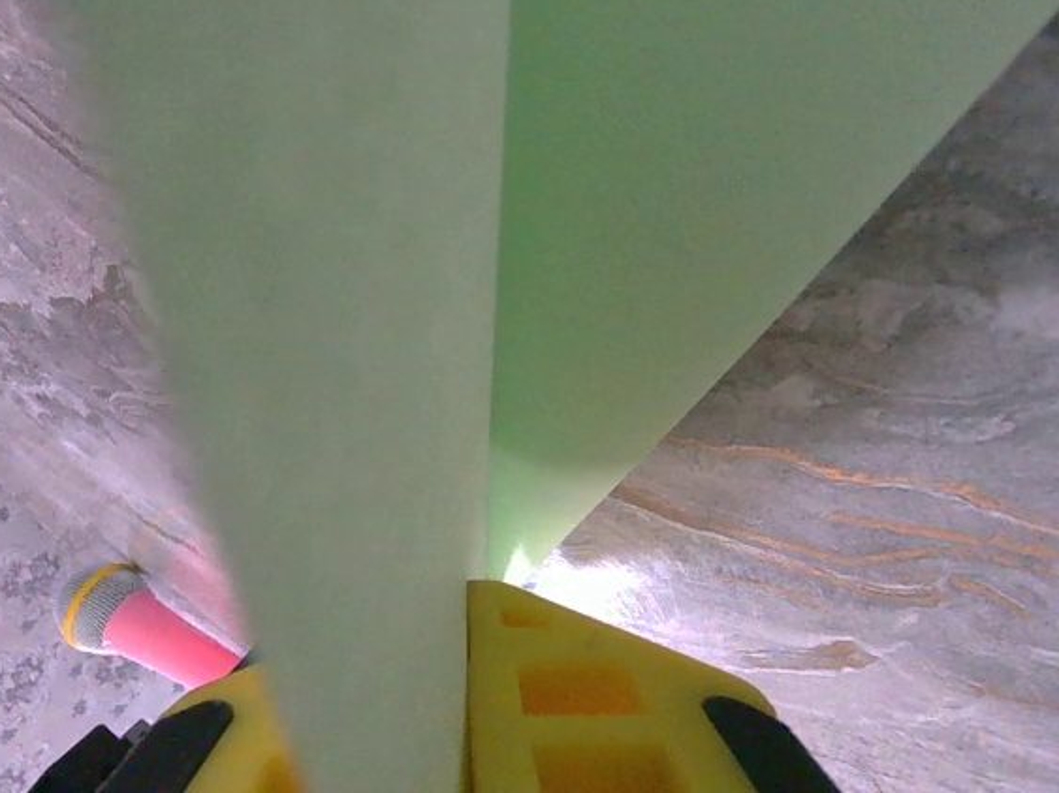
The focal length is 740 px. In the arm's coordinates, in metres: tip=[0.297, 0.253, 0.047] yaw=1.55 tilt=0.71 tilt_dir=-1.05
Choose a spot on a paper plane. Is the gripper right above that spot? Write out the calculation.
Paper plane: pixel (610, 138)
Where the gripper would land: (559, 497)
Offset right in the image ~ -0.002 m
Offset up in the image ~ 0.054 m
Image right, in the arm's axes = (cos(yaw), sin(yaw)) = (cos(1.55), sin(1.55)) = (0.021, 1.000)
Image up, in the arm's axes = (-sin(yaw), cos(yaw)) = (-1.000, 0.021)
Move = offset right * image right + offset up * image up = -0.002 * (0.021, 1.000) + 0.054 * (-1.000, 0.021) = (-0.054, -0.001) m
Goal = tip + move = (0.297, 0.253) + (-0.054, -0.001) = (0.243, 0.252) m
Distance to move = sqrt((-0.054)**2 + (-0.001)**2) = 0.054 m
Lined up (within 0.02 m)? 0.054 >= 0.02, so no
